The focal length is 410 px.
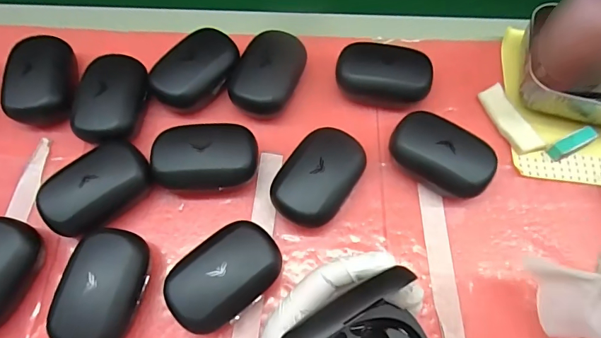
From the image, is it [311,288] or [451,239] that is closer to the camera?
[311,288]

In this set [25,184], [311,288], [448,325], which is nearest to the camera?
[311,288]

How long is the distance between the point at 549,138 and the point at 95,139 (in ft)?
1.30

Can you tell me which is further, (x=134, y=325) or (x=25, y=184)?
(x=25, y=184)

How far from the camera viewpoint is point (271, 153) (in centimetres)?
37.1

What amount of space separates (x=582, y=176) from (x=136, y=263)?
375mm

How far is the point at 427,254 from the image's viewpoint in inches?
13.07

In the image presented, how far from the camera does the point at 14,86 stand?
358mm

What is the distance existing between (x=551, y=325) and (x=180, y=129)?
30.9cm

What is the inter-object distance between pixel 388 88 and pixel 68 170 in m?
0.28

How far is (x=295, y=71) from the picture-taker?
373 mm

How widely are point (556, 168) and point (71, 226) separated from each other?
406 mm

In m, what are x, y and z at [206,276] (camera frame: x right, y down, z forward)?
(-0.067, 0.076, 0.291)

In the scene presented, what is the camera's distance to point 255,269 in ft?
0.97

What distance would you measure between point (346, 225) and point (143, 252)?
16.1 cm

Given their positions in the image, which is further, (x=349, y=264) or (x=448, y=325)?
(x=448, y=325)

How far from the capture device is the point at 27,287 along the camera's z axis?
12.41 inches

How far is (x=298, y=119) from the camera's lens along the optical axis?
1.277ft

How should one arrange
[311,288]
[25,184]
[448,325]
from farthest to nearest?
[25,184], [448,325], [311,288]

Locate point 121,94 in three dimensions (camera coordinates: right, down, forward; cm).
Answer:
(-15.6, -6.5, 35.9)

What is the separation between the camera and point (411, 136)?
13.39 inches

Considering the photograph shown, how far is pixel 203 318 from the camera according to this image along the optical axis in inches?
10.92

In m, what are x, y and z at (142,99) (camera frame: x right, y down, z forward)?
(-0.141, -0.062, 0.367)
